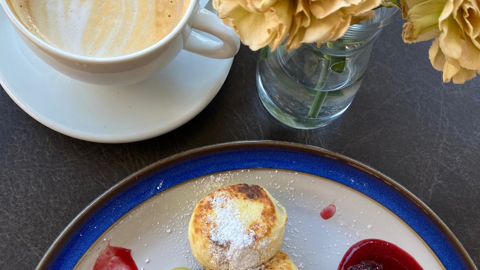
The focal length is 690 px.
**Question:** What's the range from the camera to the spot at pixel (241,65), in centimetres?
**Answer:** about 42 cm

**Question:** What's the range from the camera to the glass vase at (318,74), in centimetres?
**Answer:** about 38 cm

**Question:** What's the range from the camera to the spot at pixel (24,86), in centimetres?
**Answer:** about 38 cm

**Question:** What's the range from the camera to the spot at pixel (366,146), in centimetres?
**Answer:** about 42 cm

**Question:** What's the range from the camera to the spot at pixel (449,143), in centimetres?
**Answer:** about 42 cm

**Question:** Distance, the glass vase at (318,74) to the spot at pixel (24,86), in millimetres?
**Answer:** about 161 mm

